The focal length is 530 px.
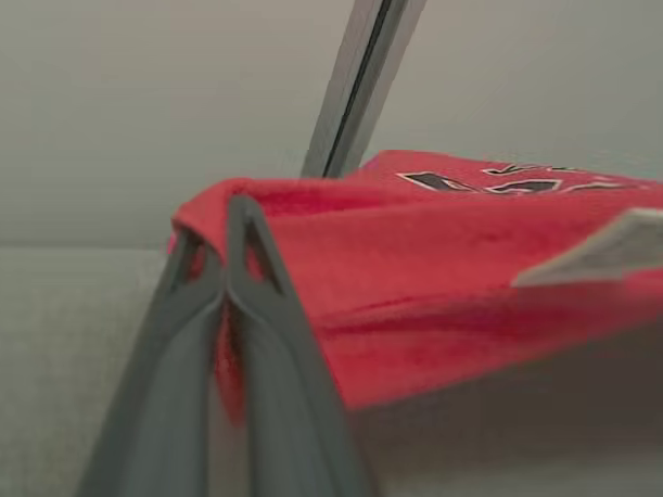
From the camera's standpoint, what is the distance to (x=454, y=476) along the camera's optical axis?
0.818ft

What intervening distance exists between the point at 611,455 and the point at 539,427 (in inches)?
1.26

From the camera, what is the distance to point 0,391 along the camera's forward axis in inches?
8.60

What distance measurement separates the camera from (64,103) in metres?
0.418

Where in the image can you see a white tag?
(642, 243)

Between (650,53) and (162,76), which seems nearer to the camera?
(162,76)

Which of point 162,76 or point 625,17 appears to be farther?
point 625,17

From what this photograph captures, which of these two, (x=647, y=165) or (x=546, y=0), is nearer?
(x=546, y=0)

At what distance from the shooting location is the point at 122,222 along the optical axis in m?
0.508

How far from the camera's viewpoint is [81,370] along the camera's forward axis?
0.785 feet

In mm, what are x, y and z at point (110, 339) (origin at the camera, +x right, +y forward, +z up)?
(-110, 260, -46)

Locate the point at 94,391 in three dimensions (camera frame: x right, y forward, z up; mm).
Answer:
(-105, 232, -64)

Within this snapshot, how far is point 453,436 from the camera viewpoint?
26.7 cm

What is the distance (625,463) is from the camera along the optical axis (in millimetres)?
278

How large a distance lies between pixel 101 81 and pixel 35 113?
65 mm

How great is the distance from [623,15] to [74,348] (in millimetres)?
584

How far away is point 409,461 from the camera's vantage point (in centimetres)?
24.9

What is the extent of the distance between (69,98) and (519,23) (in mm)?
424

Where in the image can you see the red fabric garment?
(468,280)
